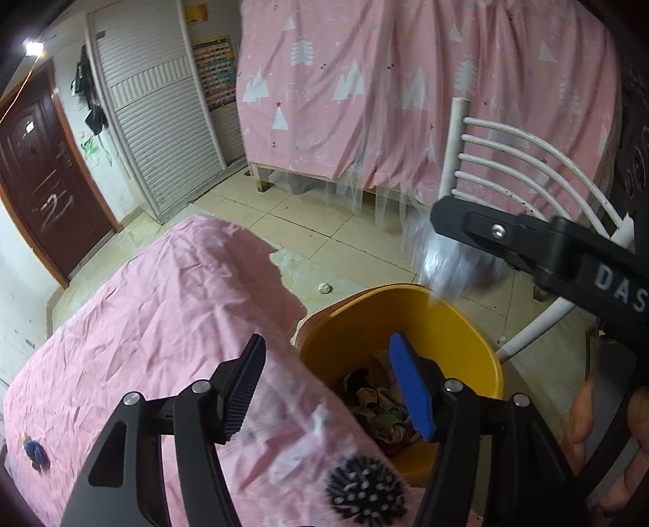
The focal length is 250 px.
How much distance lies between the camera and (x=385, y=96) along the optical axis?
0.88m

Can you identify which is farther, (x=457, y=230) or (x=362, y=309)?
(x=362, y=309)

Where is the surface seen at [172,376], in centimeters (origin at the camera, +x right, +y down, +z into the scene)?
(-11.2, 7.3, 14.5)

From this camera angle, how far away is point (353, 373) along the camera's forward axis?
1.361ft

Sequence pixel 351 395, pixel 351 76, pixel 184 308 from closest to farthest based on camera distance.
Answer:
pixel 184 308
pixel 351 395
pixel 351 76

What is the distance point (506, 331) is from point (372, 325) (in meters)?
0.92

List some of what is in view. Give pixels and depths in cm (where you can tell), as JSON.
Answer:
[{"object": "tiled floor", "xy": [308, 227], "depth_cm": 142.0}, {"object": "black spiky ball", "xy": [367, 493]}, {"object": "white crumpled scrap", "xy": [325, 288], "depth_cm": 112.2}, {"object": "crumpled trash", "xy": [383, 410], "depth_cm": 36.2}, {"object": "yellow bin", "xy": [467, 337], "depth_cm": 27.3}]

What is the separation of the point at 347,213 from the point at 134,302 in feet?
4.49

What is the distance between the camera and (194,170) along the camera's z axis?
172.8 cm

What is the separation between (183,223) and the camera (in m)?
0.28

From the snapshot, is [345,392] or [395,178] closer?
[345,392]

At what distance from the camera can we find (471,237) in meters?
0.09

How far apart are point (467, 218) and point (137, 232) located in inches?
93.27

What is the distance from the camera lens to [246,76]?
1097mm

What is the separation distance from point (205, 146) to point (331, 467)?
2.21m

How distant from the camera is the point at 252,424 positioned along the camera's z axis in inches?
4.55

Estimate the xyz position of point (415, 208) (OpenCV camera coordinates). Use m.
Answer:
(0.421, -0.316, 1.089)

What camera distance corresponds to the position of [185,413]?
57 millimetres
